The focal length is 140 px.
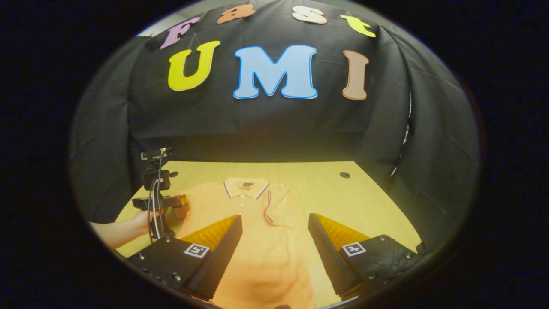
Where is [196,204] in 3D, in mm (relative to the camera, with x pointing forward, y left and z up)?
(396, 273, -184)

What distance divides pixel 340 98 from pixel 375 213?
21.75 inches

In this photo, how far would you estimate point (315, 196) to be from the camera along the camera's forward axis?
0.475 meters

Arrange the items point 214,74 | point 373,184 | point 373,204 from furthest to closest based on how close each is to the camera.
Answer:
point 373,184 → point 214,74 → point 373,204

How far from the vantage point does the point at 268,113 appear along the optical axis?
0.550m

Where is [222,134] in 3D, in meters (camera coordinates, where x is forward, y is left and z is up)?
(0.601, 0.244, 0.123)

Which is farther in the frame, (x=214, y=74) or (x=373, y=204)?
(x=214, y=74)

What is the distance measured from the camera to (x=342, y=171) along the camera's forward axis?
24.33 inches

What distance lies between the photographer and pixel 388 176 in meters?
0.629

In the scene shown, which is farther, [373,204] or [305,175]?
[305,175]

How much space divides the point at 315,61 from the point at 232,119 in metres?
0.468

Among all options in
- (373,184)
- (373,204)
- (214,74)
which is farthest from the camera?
(373,184)

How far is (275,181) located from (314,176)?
0.176 m

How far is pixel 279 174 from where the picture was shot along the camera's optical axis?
1.982ft

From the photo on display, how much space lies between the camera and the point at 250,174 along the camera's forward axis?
0.600 m

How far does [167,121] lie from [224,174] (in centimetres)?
46.3

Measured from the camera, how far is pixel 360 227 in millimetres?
316

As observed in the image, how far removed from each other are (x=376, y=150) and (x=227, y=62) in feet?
2.938

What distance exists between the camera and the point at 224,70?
44.2cm

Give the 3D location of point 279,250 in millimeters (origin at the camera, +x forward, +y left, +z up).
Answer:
(276, -11, -267)

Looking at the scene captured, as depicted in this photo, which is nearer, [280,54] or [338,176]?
[280,54]

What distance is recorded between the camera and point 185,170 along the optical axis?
23.28 inches

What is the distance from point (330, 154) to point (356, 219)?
416 millimetres
